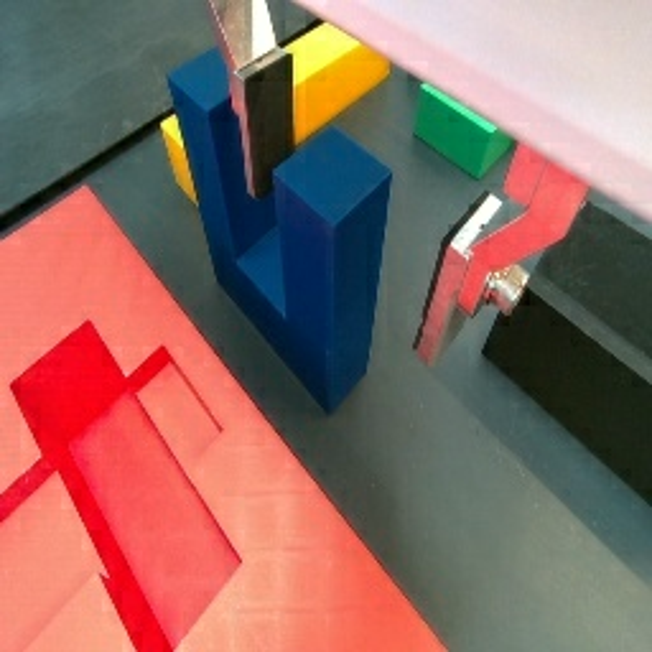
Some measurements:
Query: closer to camera: the point at column 592, row 541 or the point at column 268, row 487?
Result: The point at column 268, row 487
Query: Compute the depth of the point at column 151, row 77 in camera coordinates. Give it in inches.
Result: 12.3 in
Query: Is the point at column 143, row 607 set back farther from the camera than the point at column 360, row 446?
Result: No
Query: The point at column 273, row 205 closer than 4 in to the lens?
Result: No
Query: For this image, determine the depth of the point at column 520, row 403. Give it in inches.
Result: 8.3 in
Query: How far apart, point to point, are the point at column 520, row 403 and the point at column 273, row 205 (inches)?
Result: 6.0 in
